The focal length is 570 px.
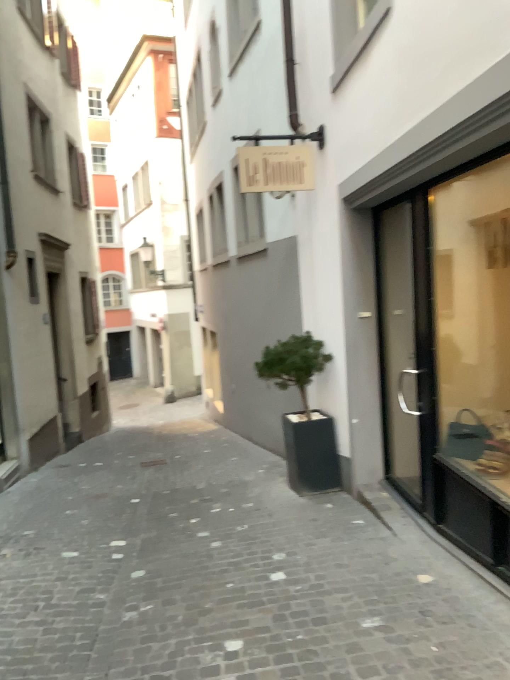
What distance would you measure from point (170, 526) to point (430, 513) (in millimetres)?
1966

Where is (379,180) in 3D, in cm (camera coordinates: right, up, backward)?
(92, 111, -417)

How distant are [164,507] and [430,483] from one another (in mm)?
2282

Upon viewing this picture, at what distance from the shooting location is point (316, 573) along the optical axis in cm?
329

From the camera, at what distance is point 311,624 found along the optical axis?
8.87ft

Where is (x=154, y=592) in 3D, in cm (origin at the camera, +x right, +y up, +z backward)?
(-57, -149, -326)

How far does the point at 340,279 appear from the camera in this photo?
4793mm

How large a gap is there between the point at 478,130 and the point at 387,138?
3.40 ft

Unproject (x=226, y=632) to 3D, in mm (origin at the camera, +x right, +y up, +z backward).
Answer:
(-134, -1431, -2721)

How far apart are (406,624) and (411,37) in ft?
10.4

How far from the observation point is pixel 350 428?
16.0 feet

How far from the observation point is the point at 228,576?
3387 millimetres

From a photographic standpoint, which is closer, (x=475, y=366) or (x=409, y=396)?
(x=475, y=366)

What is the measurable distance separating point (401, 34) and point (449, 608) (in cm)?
329

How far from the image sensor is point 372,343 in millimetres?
4828

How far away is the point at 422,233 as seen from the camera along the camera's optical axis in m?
3.72

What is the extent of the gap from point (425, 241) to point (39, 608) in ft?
10.3

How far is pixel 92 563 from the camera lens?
12.3 ft

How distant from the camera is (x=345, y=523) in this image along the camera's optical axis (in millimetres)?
4148
